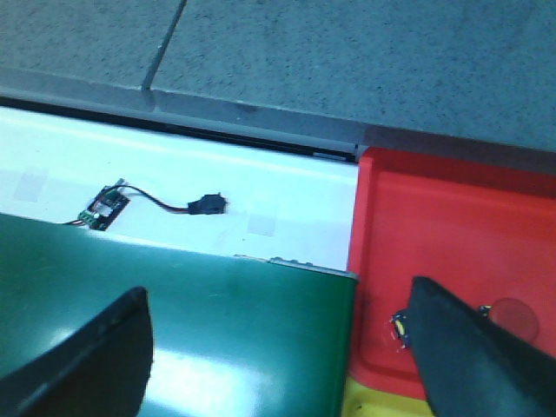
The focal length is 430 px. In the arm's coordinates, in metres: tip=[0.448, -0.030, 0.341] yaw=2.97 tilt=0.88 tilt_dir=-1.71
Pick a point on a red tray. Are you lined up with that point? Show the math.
Red tray: pixel (466, 225)
Spot straight below the gripper: (300, 400)
Offset right in the image ≈ 0.182 m
Offset up in the image ≈ 0.173 m
Image right, in the arm's axes = (cos(yaw), sin(yaw)) = (cos(2.97), sin(2.97)) = (-0.985, 0.171)
Image up, in the arm's axes = (-sin(yaw), cos(yaw)) = (-0.171, -0.985)
Move = offset right × image right + offset up × image up = 0.182 × (-0.985, 0.171) + 0.173 × (-0.171, -0.985) = (-0.209, -0.139) m
New position = tip + move = (0.448, -0.030) + (-0.209, -0.139) = (0.239, -0.169) m
Distance to move = √((-0.209)² + (-0.139)²) = 0.251 m
Lined up (within 0.02 m)? 0.251 ≥ 0.02, so no
